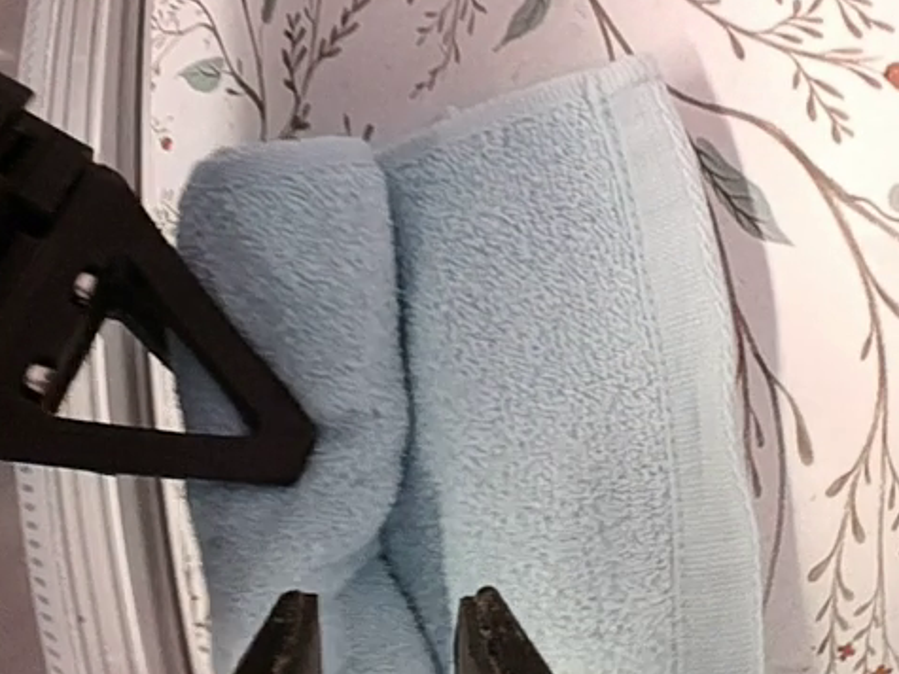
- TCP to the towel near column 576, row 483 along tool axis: 3.3 cm
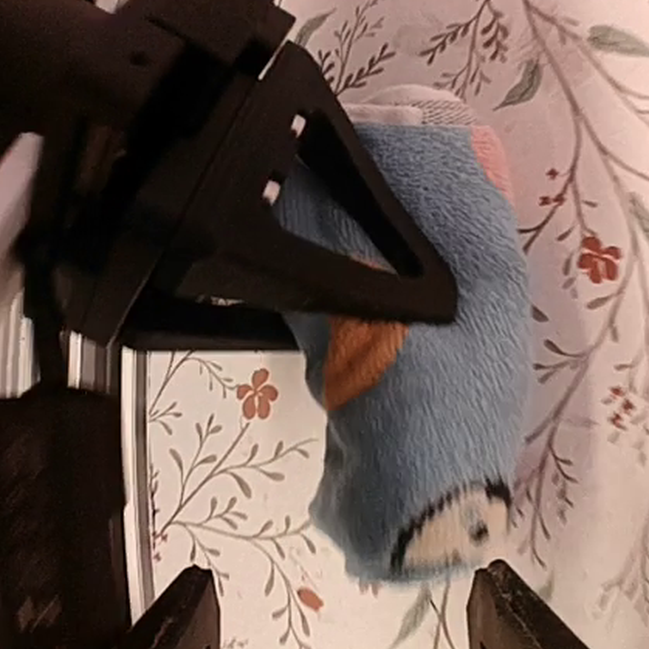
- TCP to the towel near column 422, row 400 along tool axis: 4.0 cm
